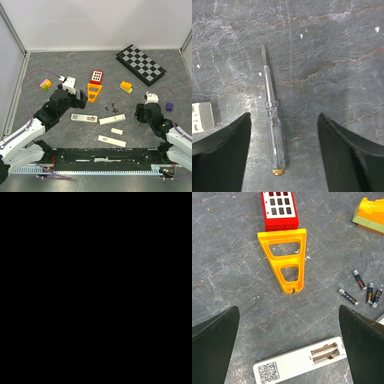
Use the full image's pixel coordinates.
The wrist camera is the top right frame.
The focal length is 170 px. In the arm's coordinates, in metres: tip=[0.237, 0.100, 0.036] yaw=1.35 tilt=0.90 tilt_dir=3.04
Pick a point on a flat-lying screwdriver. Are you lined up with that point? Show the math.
Flat-lying screwdriver: at (271, 108)
Going straight down, the gripper lands at: (288, 112)
Error right in the picture ≈ -0.018 m
Error up in the picture ≈ 0.004 m
Picture right, in the arm's axes = (cos(yaw), sin(yaw)) = (cos(1.35), sin(1.35)) = (0.219, 0.976)
Picture up, in the arm's axes = (-sin(yaw), cos(yaw)) = (-0.976, 0.219)
Move = error right × picture right + error up × picture up = -0.018 × (0.219, 0.976) + 0.004 × (-0.976, 0.219) = (-0.008, -0.017) m
Target = tip + move = (0.237, 0.100) + (-0.008, -0.017) = (0.229, 0.083) m
Length of the move = √((-0.008)² + (-0.017)²) = 0.019 m
Lined up (within 0.02 m)? 0.019 < 0.02, so yes
